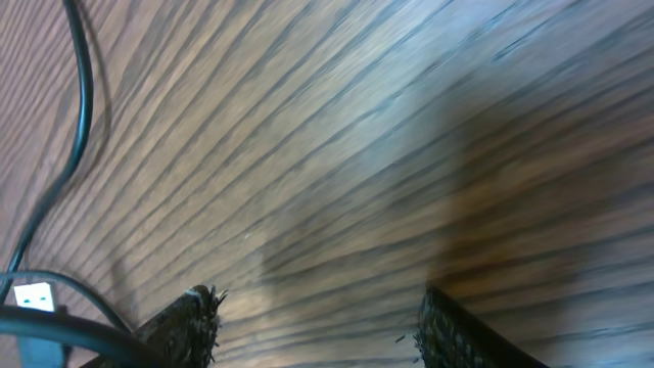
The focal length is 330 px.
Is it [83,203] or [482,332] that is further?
[83,203]

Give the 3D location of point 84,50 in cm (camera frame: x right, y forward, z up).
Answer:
(-10.4, 14.2, 5.7)

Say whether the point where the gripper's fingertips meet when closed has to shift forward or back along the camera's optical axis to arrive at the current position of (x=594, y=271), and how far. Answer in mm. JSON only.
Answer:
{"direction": "back", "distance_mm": 17}

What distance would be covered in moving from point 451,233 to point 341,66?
2.20 inches

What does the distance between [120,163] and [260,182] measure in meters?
0.078

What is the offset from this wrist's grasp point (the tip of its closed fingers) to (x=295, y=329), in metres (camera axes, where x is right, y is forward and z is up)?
(-0.010, 0.027, -0.019)

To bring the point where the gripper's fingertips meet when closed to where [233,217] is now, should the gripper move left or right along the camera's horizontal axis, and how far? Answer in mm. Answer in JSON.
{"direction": "left", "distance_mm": 34}

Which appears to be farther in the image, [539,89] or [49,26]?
[49,26]

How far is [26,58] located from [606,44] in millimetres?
233

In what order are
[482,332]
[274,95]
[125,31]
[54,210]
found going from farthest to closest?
1. [54,210]
2. [125,31]
3. [274,95]
4. [482,332]

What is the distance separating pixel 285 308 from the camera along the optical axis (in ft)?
0.400

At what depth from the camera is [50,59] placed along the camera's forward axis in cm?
15.7

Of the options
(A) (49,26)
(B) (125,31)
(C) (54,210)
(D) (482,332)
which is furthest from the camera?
(C) (54,210)

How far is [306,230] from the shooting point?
11.1cm

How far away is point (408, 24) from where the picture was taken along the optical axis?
0.085 metres

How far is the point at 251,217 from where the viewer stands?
0.395 ft

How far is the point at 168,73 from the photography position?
125mm

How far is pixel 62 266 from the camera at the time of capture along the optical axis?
19.1cm

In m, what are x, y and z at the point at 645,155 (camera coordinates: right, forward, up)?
(0.068, 0.069, 0.006)

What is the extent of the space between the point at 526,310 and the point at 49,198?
228 mm

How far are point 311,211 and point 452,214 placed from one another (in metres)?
0.043

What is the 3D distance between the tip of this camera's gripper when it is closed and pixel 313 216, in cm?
2.8

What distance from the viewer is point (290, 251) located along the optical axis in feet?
0.380

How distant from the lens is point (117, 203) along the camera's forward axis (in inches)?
6.12

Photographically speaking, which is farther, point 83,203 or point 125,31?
point 83,203

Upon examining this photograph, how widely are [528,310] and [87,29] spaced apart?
192 millimetres

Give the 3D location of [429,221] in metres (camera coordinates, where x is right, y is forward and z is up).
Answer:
(0.029, 0.092, -0.011)
